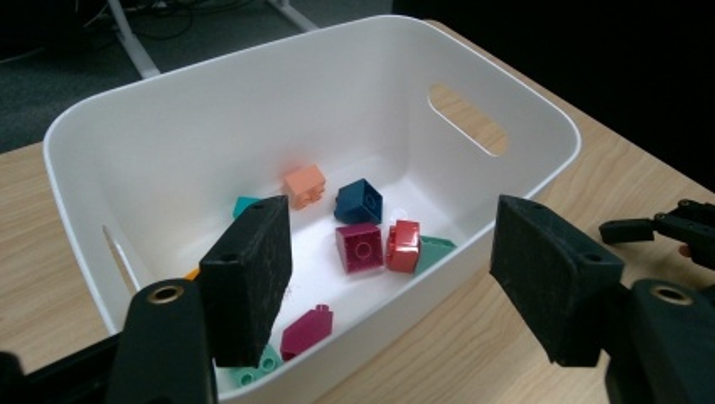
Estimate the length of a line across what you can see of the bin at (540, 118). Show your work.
True size ≈ 25.2 cm
Edge pixels: (89, 283), (579, 134)
Size in pixels = sqrt((579 - 89)^2 + (283 - 134)^2) = 512 px
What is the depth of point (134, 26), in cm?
168.9
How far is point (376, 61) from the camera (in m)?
0.303
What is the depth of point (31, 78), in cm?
139.2
